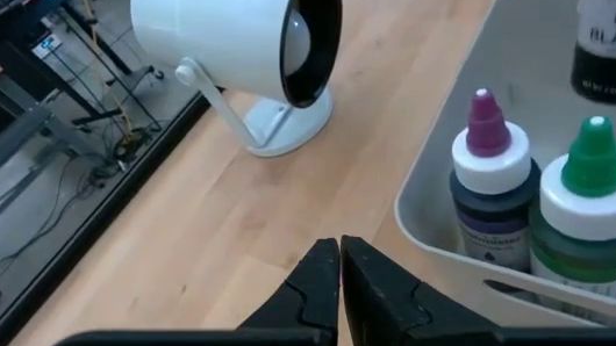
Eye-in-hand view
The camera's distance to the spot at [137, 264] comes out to 35 centimetres.
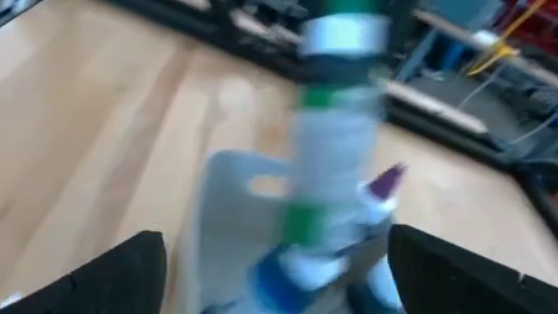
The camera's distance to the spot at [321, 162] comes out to 16 centimetres.
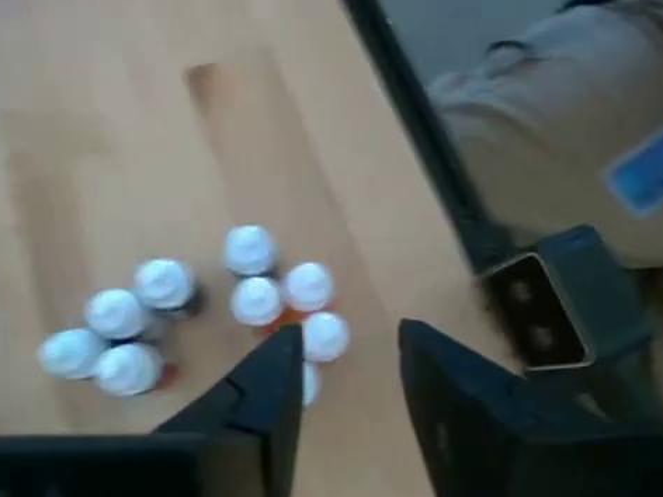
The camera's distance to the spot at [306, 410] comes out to 19 centimetres.
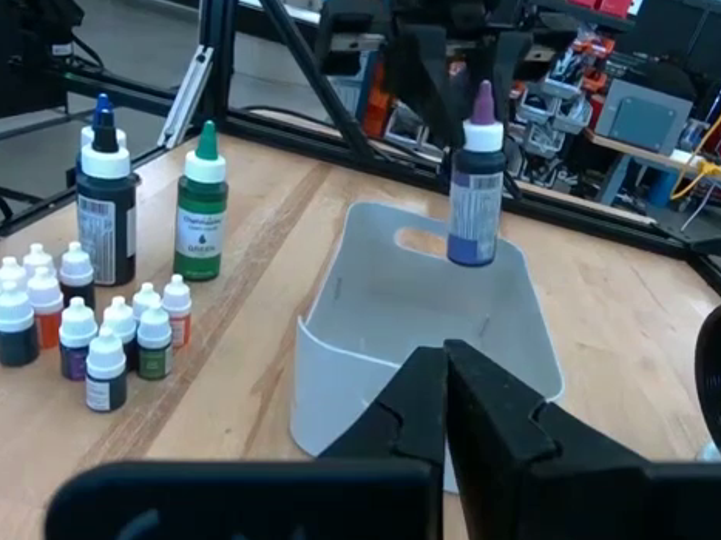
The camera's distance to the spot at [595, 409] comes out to 36 centimetres.
